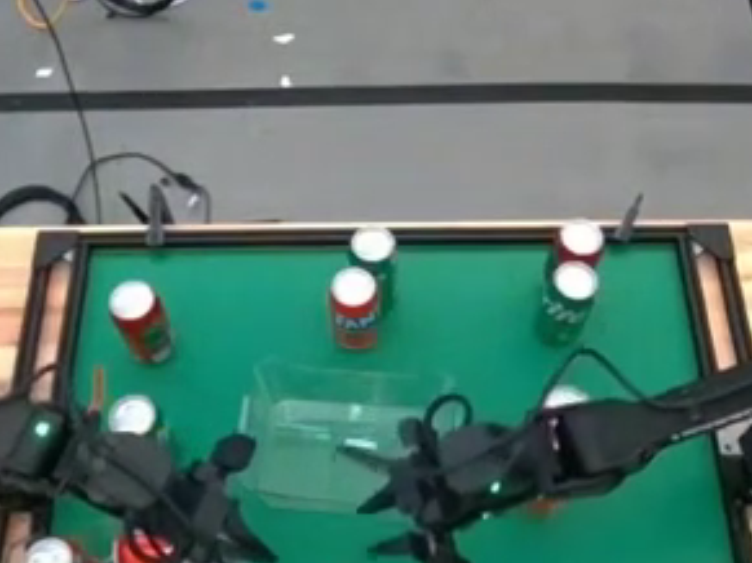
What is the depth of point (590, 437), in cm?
71.7
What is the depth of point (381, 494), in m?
0.839
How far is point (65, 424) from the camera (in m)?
0.731
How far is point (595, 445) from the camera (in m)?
0.713
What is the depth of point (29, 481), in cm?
70.4
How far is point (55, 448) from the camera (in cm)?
72.4
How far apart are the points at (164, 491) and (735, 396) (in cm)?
50.4
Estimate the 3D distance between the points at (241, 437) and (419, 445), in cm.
17.5
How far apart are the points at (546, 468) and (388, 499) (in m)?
0.192
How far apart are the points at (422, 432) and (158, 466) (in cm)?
26.7
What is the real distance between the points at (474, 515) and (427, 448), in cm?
8.7
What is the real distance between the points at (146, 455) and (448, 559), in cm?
28.8
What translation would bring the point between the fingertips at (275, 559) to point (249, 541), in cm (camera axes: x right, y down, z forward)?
-2.3, -2.2, -1.9
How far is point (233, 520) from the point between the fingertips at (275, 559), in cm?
6.7
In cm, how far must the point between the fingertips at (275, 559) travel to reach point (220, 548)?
6.7
